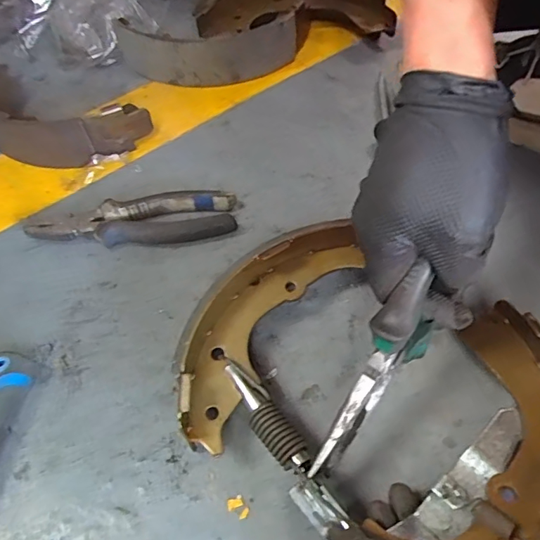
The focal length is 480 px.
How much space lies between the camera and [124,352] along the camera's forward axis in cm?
38.2

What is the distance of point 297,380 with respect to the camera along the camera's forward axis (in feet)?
1.185

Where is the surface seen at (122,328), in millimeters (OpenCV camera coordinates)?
(-120, 47, 393)

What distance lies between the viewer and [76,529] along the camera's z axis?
0.309m

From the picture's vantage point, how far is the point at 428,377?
358mm

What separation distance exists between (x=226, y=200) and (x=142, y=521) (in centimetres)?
27.4

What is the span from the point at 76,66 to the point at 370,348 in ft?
1.655

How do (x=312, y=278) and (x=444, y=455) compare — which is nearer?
(x=444, y=455)

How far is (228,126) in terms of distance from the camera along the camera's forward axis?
53.2 centimetres

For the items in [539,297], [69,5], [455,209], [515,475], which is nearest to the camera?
[455,209]

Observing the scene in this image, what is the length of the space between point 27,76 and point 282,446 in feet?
1.816

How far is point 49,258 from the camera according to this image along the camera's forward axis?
1.443ft

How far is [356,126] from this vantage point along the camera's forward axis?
52.7cm

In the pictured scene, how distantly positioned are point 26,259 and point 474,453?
39.4cm

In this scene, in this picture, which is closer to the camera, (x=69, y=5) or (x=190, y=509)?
(x=190, y=509)

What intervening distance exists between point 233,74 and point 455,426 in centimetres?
44.5

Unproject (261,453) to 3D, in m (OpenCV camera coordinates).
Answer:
(-0.006, 0.126, 0.332)

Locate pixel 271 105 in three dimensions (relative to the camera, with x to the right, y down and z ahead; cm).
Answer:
(0.2, -18.8, 55.4)

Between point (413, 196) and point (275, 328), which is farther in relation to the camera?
point (275, 328)

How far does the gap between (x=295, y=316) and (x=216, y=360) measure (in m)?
0.083

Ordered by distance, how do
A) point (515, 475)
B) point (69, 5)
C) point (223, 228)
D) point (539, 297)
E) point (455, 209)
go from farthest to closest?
point (69, 5), point (223, 228), point (539, 297), point (515, 475), point (455, 209)

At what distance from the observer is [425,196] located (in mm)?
226

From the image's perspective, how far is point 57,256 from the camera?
0.440 metres
